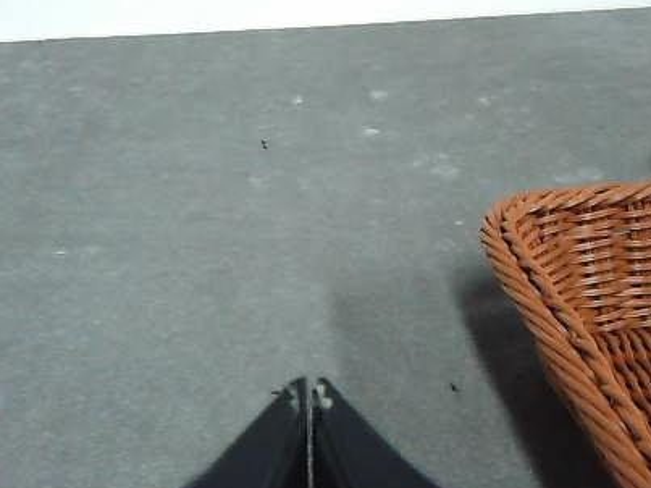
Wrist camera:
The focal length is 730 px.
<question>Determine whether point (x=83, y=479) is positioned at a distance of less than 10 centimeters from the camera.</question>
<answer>No.</answer>
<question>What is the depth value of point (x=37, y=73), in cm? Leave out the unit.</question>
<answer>63.3</answer>
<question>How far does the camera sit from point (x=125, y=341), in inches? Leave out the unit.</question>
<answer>13.0</answer>
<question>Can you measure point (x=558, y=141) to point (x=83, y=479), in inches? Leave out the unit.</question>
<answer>14.7</answer>
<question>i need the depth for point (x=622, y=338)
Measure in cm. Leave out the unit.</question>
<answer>31.4</answer>
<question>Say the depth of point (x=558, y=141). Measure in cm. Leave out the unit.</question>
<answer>50.0</answer>
